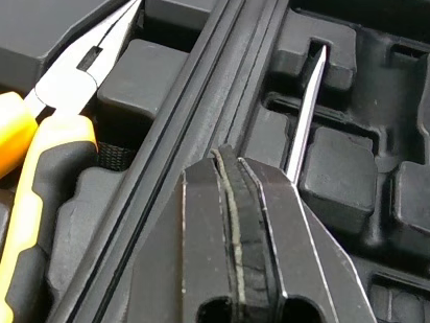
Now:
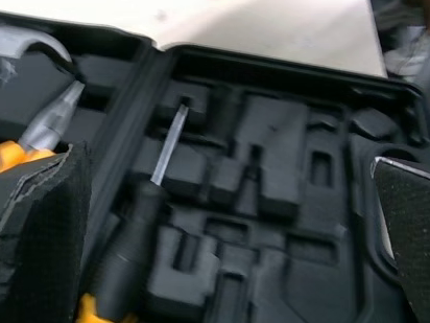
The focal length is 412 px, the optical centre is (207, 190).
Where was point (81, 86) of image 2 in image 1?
[138, 3]
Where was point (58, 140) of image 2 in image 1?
[95, 94]
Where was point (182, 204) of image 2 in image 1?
hidden
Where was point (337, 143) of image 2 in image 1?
out of view
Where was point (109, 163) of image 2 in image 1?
[196, 153]
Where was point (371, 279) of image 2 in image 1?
out of view
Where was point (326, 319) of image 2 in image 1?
out of view
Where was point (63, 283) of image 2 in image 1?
on the gripper
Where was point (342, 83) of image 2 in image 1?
out of view
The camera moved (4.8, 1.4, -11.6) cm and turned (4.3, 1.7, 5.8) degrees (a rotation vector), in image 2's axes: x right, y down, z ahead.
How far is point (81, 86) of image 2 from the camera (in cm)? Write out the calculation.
In image 1: (138, 3)
Lens distortion: small
With the camera's turn undone = (138, 3) rotated by (-4.3, -1.7, -5.8) degrees = (111, 46)
Disparity in y = 46 - 86 = -40 px
Pixels from centre = 46 - 190 = -144 px
Depth = (focal length * move down - pixels from centre * move ahead) / disparity = (412 * 1.4 - (-144) * (-11.6)) / (-40) = (576.8 - 1670.4) / (-40) = -1093.6 / (-40) = 27.3 cm
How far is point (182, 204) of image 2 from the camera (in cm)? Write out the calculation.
In image 1: hidden, so can't triangulate
Estimated depth ~ 23.1 cm
